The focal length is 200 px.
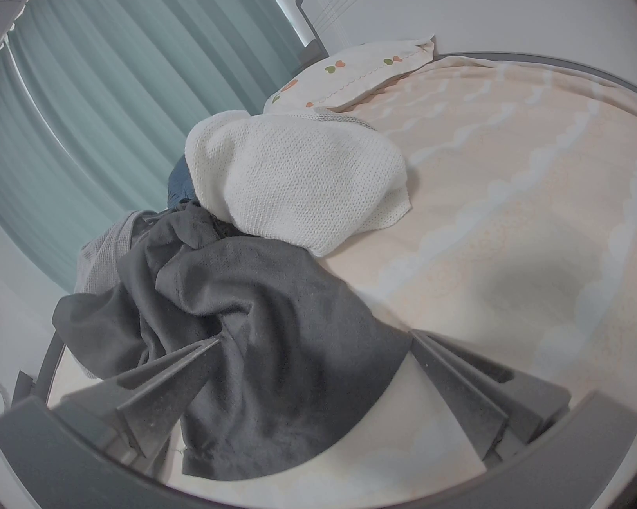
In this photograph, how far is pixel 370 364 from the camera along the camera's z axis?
3.14 inches

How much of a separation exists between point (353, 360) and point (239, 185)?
11.7 centimetres

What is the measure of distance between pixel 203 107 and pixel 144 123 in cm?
40.7

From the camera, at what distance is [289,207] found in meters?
0.121

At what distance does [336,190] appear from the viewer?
0.381 ft

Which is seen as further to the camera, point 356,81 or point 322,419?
point 356,81

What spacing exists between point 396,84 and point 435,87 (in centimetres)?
11.3

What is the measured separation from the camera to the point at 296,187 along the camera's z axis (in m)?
0.115

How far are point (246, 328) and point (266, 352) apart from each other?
0.064 feet

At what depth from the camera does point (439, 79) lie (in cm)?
25.3

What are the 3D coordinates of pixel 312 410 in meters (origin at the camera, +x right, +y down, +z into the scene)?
(-0.002, 0.070, 0.079)

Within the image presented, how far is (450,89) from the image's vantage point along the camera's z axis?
217mm

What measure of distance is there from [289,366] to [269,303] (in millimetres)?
36

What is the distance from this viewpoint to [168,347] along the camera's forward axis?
110 mm

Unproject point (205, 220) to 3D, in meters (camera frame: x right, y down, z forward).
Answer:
(-0.088, -0.026, 0.143)

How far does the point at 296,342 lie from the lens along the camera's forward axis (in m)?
0.103

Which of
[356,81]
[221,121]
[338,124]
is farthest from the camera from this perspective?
[356,81]

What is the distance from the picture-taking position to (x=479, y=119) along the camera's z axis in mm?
148

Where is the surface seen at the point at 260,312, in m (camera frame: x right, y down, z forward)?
(-0.031, 0.031, 0.105)

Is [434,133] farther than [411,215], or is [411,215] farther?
[434,133]

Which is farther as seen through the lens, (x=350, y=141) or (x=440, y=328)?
(x=350, y=141)

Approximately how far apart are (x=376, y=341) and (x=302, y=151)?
4.27 inches

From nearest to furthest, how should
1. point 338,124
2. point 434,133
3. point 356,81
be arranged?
point 338,124, point 434,133, point 356,81
